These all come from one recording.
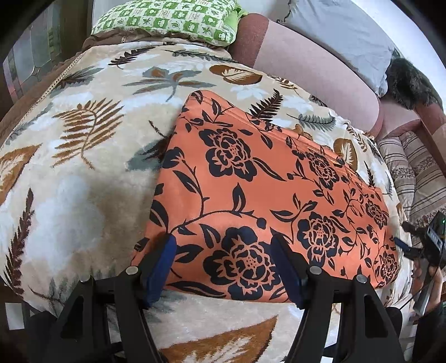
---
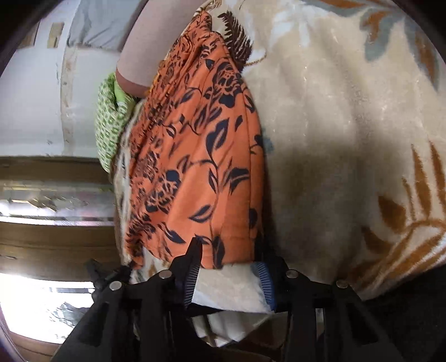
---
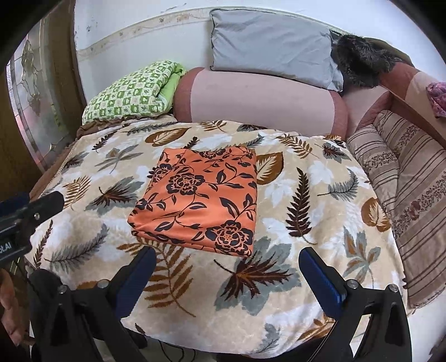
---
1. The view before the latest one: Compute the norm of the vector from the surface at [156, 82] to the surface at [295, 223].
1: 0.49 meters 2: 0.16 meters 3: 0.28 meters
1
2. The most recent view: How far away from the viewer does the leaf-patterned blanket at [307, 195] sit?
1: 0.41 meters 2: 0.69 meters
1
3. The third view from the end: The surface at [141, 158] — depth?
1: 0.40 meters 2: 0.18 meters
2
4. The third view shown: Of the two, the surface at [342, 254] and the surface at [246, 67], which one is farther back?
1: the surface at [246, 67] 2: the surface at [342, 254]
1
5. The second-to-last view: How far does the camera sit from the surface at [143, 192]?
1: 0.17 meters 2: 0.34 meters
2
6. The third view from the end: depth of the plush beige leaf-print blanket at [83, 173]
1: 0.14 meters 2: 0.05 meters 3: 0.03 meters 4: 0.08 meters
1
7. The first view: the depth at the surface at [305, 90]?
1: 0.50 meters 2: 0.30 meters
1
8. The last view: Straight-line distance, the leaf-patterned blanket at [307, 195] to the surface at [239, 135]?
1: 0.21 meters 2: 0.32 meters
2
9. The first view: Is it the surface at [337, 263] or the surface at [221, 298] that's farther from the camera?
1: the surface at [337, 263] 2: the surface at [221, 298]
1
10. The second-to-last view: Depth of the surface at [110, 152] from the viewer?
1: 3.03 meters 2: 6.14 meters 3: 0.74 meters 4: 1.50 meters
3
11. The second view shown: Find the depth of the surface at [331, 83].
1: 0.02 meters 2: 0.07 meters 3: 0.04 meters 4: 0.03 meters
2
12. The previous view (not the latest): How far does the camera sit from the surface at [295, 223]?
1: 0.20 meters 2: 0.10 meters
2
